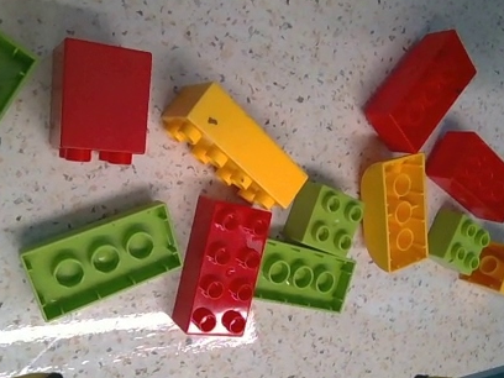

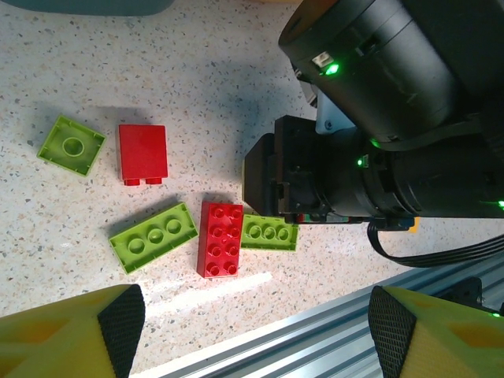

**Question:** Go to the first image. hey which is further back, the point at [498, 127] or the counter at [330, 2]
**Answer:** point at [498, 127]

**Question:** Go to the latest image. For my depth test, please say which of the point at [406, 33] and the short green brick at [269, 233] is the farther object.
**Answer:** short green brick at [269, 233]

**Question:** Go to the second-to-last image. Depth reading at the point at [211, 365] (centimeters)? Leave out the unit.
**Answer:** 24.8

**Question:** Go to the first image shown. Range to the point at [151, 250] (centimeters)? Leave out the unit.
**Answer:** 21.1

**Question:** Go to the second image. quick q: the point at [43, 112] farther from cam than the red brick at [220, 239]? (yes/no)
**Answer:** No.

